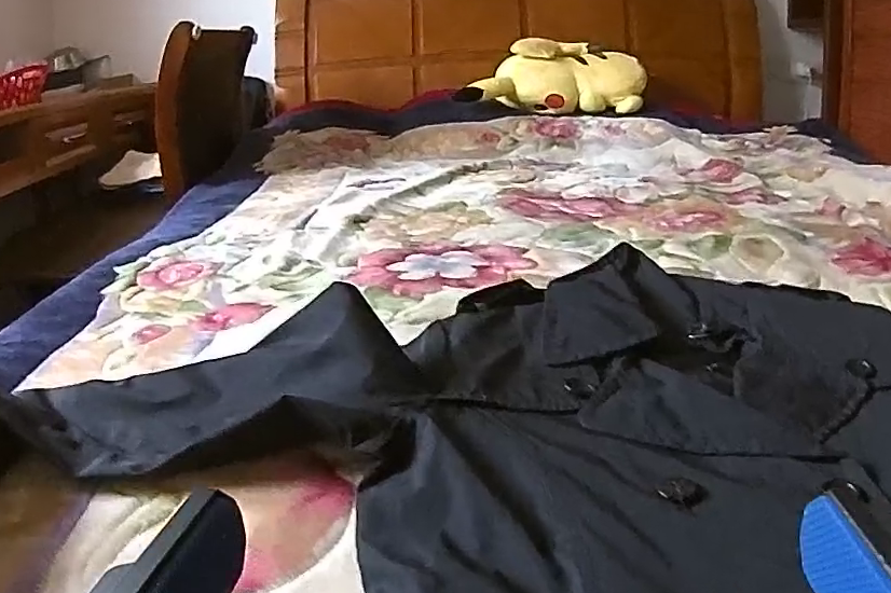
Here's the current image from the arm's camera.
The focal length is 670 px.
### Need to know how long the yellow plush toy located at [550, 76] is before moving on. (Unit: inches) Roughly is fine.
15 in.

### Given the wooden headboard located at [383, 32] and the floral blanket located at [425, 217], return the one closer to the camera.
The floral blanket.

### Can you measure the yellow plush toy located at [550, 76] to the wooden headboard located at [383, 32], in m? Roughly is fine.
0.52 m.

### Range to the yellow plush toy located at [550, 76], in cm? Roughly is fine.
162 cm.

